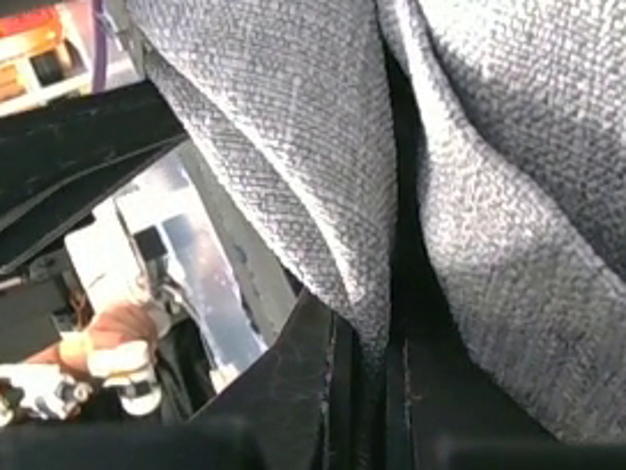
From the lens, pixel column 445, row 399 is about 88 mm away.
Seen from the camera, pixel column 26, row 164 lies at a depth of 119 mm.
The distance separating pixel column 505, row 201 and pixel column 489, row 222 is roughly 4 mm.
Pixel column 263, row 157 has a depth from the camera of 113 mm.
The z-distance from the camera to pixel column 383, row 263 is 111 mm.
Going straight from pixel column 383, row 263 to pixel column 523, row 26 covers 37 mm.
